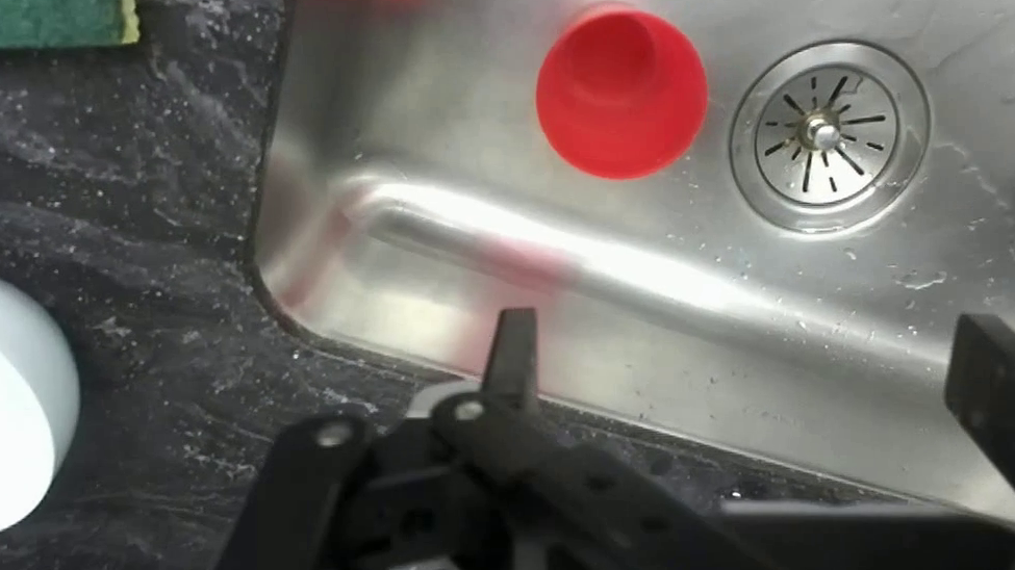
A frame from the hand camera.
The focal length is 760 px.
Tell me the width of the drain near x=831, y=129 in the real world.
110 mm.
Please tell me the depth of the red cup near x=623, y=87 as seen from the camera.
418 mm.
what depth is the drain near x=831, y=129 at
433 mm.
